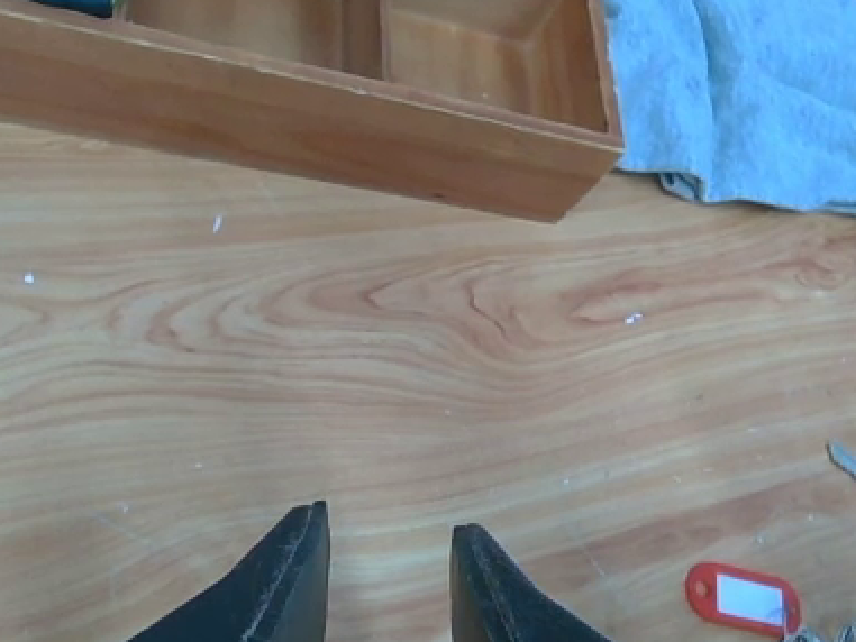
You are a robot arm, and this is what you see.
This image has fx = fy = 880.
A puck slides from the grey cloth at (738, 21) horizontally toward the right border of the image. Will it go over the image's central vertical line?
No
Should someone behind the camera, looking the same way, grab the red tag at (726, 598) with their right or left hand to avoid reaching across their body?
Right
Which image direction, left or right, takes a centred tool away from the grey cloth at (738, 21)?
Left
